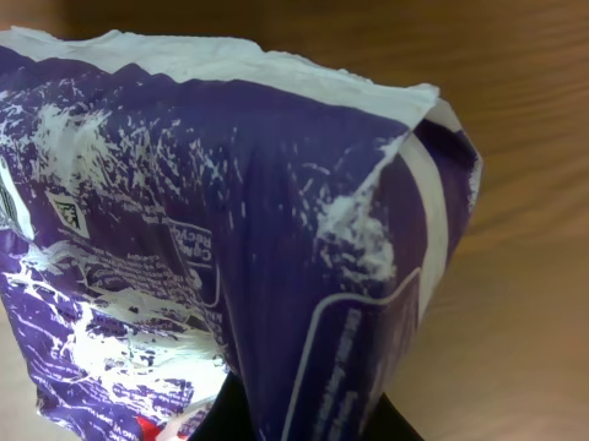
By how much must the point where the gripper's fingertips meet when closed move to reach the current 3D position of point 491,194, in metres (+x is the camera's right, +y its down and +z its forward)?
(0.128, -0.051, 0.161)

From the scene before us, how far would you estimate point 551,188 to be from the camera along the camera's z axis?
10.72 inches

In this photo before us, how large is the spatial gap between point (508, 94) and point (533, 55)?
0.03 m

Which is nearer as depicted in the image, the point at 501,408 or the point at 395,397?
the point at 395,397

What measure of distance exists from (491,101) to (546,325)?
0.619 feet

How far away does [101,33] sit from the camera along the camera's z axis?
161mm

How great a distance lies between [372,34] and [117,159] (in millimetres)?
169

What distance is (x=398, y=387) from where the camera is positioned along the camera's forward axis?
27.4 centimetres

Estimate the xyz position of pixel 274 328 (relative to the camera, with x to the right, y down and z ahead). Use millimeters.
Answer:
(-3, 16, 60)

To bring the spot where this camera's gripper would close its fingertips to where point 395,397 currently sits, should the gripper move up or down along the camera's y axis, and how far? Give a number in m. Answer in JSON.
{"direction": "down", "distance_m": 0.089}

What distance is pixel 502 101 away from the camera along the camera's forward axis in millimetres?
239

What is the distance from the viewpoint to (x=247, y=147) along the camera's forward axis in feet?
0.20

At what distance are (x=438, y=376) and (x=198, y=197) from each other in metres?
0.28

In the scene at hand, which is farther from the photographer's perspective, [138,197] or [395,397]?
[395,397]

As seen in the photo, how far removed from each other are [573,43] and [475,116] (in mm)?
81

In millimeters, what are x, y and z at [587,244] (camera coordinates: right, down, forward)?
(221, 18, 301)

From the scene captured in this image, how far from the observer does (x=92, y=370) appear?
0.11m

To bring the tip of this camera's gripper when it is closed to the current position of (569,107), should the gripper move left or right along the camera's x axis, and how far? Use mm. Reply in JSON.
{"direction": "right", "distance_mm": 180}

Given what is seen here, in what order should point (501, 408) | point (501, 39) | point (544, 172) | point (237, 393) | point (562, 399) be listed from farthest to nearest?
point (562, 399) > point (501, 408) > point (544, 172) > point (501, 39) > point (237, 393)

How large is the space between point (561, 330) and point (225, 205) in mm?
354

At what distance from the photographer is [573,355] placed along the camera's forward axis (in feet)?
1.10

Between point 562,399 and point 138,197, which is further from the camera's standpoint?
point 562,399

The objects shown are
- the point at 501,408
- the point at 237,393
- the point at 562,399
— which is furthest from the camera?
the point at 562,399

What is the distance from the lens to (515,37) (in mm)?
229

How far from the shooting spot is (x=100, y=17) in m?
0.16

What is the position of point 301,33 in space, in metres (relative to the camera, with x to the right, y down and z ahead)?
(0.003, -0.089, 0.189)

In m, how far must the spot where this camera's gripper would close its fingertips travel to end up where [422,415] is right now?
0.24
